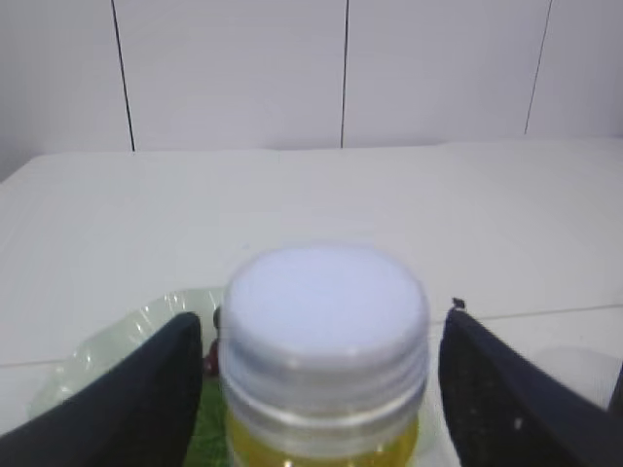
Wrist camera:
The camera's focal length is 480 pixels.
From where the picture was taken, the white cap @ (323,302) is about 8.5 cm away.
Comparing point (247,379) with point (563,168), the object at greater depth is point (563,168).
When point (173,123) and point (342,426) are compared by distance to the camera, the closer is point (342,426).
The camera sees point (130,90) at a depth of 84.5 cm.
